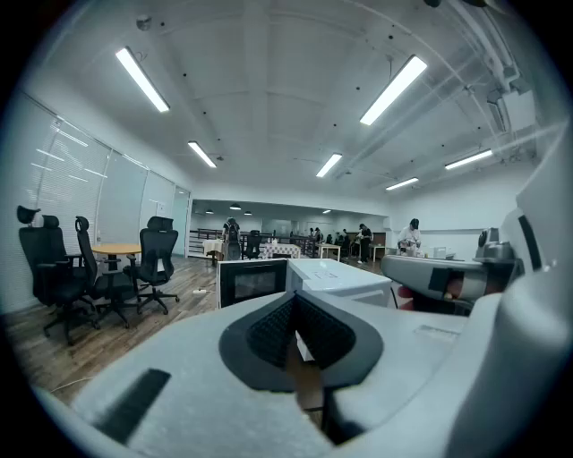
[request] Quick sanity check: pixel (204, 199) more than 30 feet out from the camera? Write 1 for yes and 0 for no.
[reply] 0
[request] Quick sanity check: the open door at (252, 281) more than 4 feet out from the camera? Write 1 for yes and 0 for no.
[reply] 0
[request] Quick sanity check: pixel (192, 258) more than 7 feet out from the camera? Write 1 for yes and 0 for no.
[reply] 1
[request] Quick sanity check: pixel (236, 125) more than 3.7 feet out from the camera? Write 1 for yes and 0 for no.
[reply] 1
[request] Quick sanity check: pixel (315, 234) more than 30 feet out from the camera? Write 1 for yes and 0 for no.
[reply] 0
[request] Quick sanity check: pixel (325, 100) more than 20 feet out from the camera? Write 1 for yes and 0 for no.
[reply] 0
